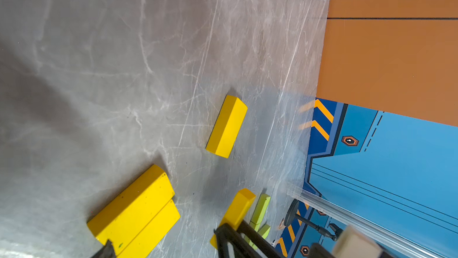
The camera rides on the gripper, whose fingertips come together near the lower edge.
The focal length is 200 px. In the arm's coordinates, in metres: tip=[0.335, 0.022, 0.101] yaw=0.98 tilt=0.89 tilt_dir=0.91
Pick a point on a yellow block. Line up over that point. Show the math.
Yellow block: at (234, 108)
Where the gripper would land: (121, 178)
Error right in the picture ≈ 0.119 m
Error up in the picture ≈ 0.018 m
Picture right, in the arm's axes = (cos(yaw), sin(yaw)) = (cos(0.98), sin(0.98)) = (0.557, 0.830)
Picture up, in the arm's axes = (-sin(yaw), cos(yaw)) = (-0.830, 0.557)
Move = error right × picture right + error up × picture up = 0.119 × (0.557, 0.830) + 0.018 × (-0.830, 0.557) = (0.051, 0.109) m
Target = tip + move = (0.335, 0.022) + (0.051, 0.109) = (0.386, 0.131) m
Length of the move = √(0.051² + 0.109²) = 0.120 m
Lined up to begin with (within 0.02 m)? 0.120 ≥ 0.02, so no
